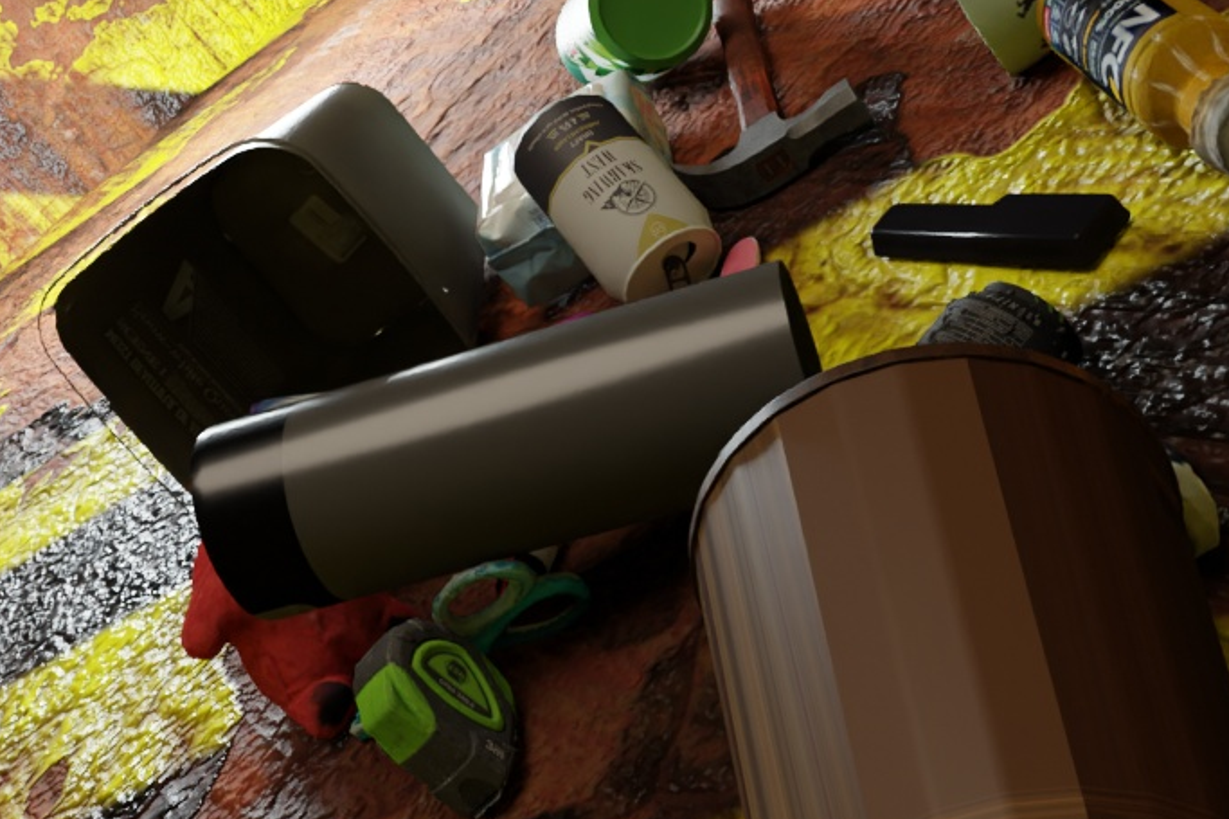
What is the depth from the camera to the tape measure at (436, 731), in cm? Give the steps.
Edges: (361, 658), (510, 784)
Real size across the view ≈ 7.3 cm
Apparent size = sqrt((510 - 361)^2 + (784 - 658)^2) = 195 px
Focal length ≈ 1650 px
Distance = focal length * real size / apparent size = 1650 * 7.3 / 195 = 61.8 cm
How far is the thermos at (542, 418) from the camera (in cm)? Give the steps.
Edges: (200, 538), (817, 358)
Real size across the view ≈ 25.1 cm
Apparent size = sqrt((817 - 200)^2 + (538 - 358)^2) = 643 px
Distance = focal length * real size / apparent size = 1650 * 25.1 / 643 = 64.4 cm
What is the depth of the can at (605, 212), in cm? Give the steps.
Edges: (545, 108), (683, 288)
Real size across the view ≈ 11.6 cm
Apparent size = sqrt((683 - 545)^2 + (288 - 108)^2) = 227 px
Distance = focal length * real size / apparent size = 1650 * 11.6 / 227 = 84.3 cm
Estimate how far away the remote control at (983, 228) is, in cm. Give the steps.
Edges: (870, 232), (1123, 232)
Real size across the view ≈ 10.5 cm
Apparent size = 1123 - 870 = 253 px
Distance = focal length * real size / apparent size = 1650 * 10.5 / 253 = 68.5 cm
